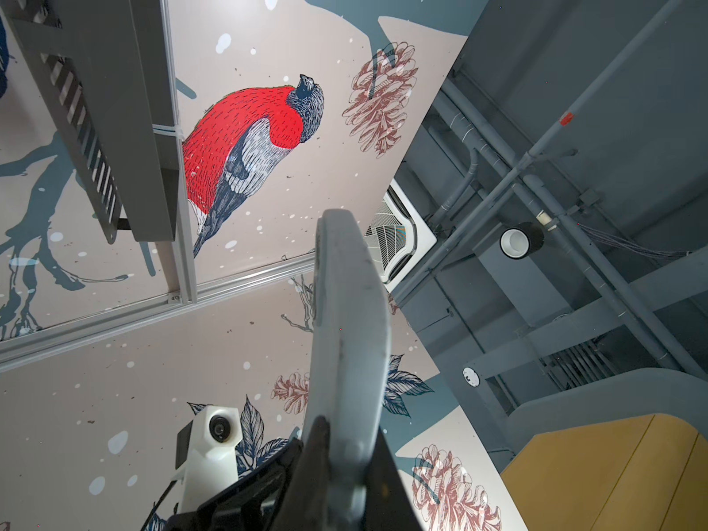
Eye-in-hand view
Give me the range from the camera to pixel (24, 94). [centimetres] From the lens, pixel (24, 94) is about 29.6 centimeters away.
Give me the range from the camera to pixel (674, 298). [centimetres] From the lens, pixel (674, 298) is about 148.9 centimeters away.
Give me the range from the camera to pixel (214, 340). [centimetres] From the lens, pixel (214, 340) is about 68.8 centimeters away.
